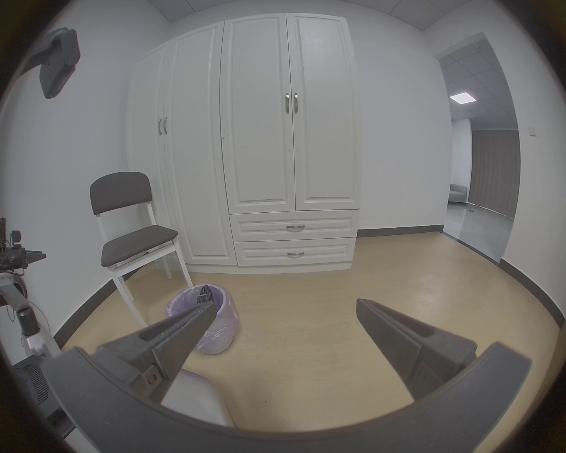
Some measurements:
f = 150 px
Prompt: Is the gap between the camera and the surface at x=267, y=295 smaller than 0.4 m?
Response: no

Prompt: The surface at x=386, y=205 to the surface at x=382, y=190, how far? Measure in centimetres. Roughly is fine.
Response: 16 cm

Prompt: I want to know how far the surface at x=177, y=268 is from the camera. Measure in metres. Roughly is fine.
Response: 1.05 m

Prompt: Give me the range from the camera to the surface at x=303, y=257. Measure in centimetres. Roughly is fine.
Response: 99 cm

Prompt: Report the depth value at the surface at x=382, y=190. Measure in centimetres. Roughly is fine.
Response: 137 cm

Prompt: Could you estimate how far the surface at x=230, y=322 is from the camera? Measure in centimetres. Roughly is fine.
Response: 48 cm

